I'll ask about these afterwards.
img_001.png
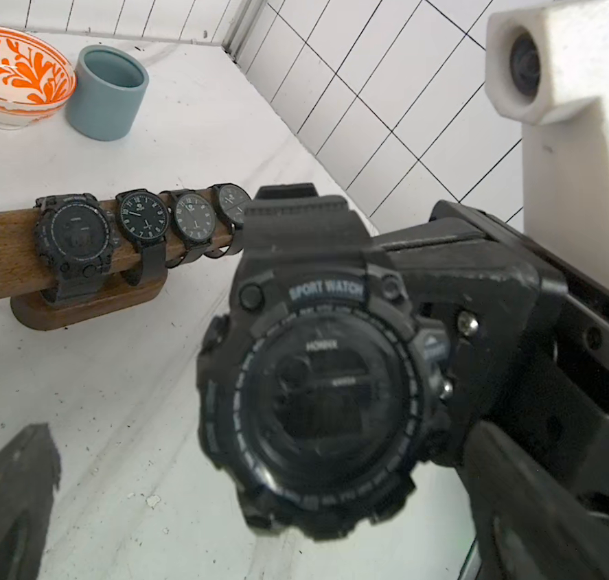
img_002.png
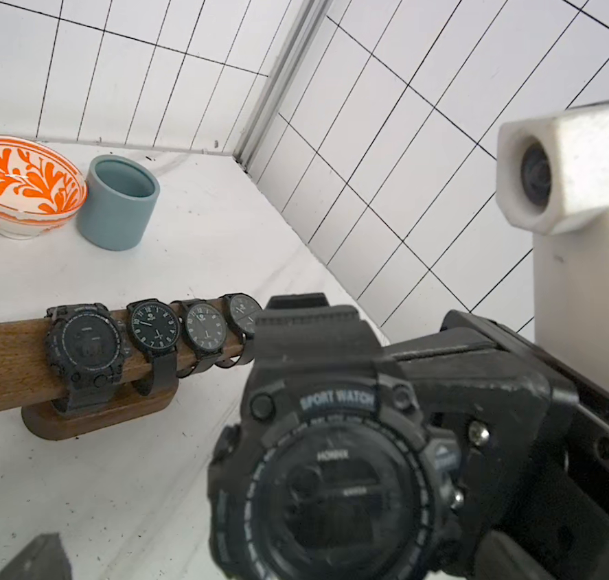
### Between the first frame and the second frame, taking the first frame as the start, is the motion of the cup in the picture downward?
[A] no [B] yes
[B] yes

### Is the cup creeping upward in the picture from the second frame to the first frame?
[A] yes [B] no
[A] yes

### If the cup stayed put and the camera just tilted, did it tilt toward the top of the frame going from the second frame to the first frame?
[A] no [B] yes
[A] no

